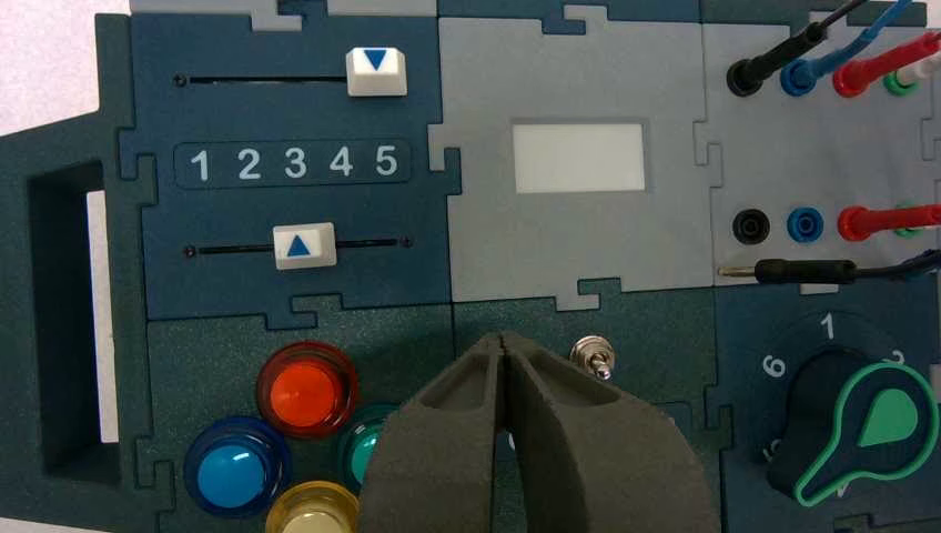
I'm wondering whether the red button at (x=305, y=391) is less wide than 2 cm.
nope
